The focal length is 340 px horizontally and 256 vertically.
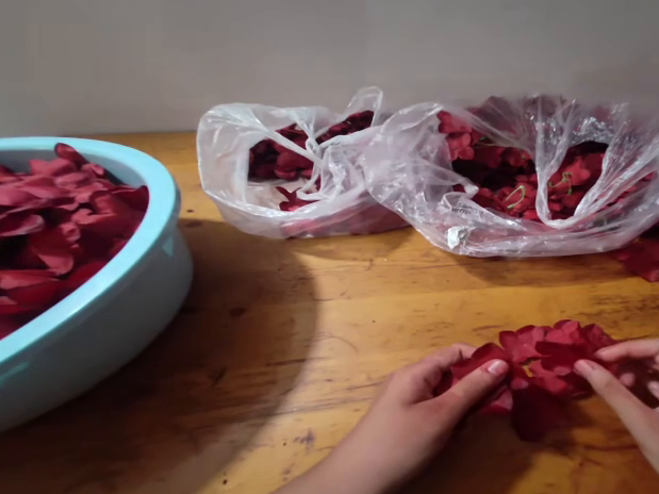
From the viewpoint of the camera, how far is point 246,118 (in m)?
0.393

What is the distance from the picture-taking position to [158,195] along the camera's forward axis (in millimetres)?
305

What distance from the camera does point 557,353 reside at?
0.593ft

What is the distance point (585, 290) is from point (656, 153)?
0.558ft

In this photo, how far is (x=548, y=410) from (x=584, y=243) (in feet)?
0.603

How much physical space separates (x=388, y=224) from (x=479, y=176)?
14.0cm

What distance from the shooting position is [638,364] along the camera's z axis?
15.4 cm

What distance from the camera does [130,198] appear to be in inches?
12.82

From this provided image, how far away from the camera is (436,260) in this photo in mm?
328

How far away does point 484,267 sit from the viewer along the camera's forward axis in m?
0.306

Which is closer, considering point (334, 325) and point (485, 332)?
point (485, 332)

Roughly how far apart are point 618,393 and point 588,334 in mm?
87

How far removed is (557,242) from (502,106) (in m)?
0.215

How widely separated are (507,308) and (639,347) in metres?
0.116

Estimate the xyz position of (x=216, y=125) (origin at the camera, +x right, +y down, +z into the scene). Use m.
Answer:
(-0.099, -0.154, 0.404)

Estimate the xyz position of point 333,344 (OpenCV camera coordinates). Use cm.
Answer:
(0.4, 10.7, 28.2)

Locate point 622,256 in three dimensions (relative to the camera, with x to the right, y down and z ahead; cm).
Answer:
(28.1, 0.9, 26.1)

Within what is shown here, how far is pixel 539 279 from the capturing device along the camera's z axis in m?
0.277

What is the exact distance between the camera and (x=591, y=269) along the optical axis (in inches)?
10.61
